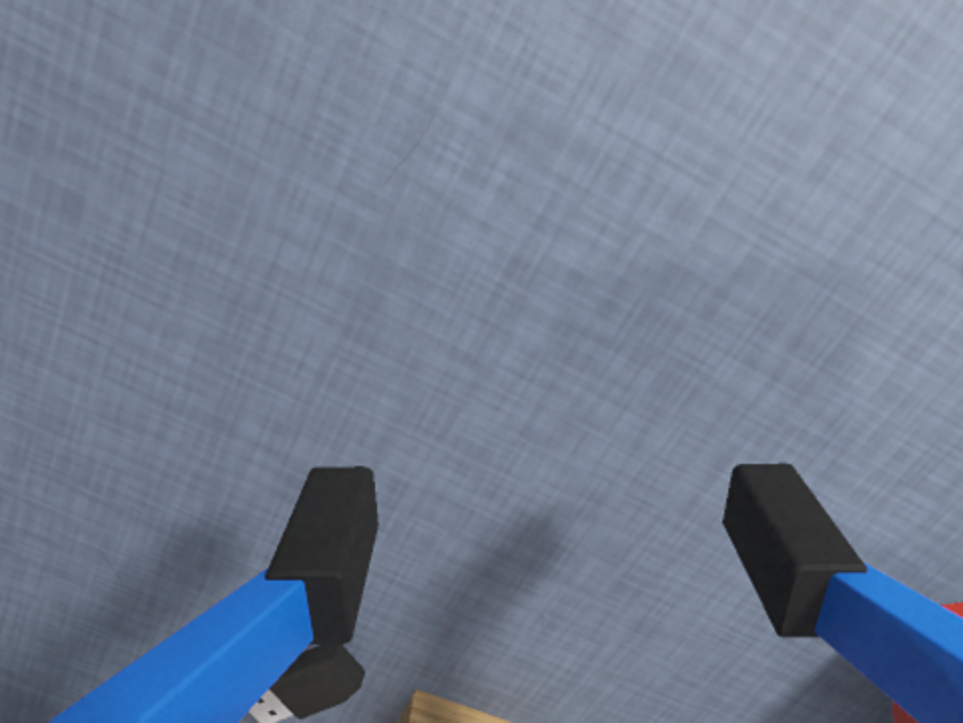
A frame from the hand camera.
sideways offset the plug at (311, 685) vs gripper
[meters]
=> Left 0.057 meters
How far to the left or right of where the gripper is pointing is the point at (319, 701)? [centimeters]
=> Left 5.5 centimeters
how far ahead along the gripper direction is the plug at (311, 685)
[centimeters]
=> Around 3.0 centimeters
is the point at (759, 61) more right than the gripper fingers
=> Yes
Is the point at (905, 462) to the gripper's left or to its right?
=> Right
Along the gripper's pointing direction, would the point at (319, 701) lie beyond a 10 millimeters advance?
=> Yes
